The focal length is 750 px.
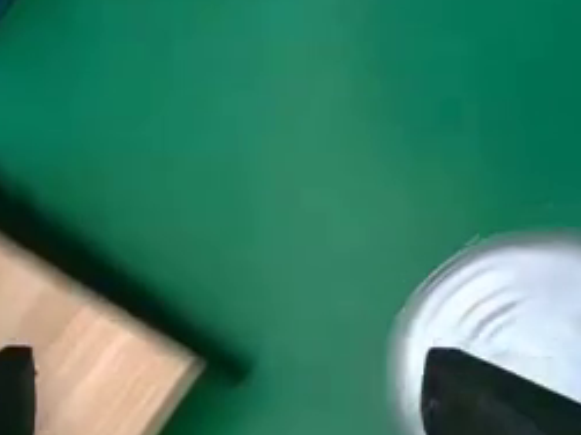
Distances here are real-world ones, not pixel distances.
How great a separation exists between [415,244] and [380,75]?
75 mm

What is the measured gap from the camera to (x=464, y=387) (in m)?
0.096

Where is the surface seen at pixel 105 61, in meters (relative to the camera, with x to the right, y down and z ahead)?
(-0.091, -0.077, 0.362)

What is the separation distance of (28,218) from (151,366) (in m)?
0.118

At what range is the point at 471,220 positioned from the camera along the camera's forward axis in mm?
292

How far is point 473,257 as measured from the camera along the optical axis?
0.253 metres

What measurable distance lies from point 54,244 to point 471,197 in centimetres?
18.2

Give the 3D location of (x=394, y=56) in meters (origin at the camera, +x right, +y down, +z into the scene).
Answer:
(0.041, -0.066, 0.325)

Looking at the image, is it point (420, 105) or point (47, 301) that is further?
point (420, 105)

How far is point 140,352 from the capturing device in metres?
0.254

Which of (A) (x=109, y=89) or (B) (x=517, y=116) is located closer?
(B) (x=517, y=116)

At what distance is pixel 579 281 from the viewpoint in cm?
24.3

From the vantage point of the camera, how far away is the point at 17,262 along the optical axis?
0.920ft

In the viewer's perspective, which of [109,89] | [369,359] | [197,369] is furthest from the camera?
[109,89]

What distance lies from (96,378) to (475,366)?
17.9 cm

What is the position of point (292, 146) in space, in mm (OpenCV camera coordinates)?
(-1, -29, 321)

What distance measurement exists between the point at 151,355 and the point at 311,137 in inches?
4.68

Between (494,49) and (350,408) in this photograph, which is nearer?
(350,408)

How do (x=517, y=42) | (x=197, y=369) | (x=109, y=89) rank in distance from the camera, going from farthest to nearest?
1. (x=109, y=89)
2. (x=517, y=42)
3. (x=197, y=369)

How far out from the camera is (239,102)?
0.335m

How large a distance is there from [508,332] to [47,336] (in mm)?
156

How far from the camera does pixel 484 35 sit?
1.045 feet

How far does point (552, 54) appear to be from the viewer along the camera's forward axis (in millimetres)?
309
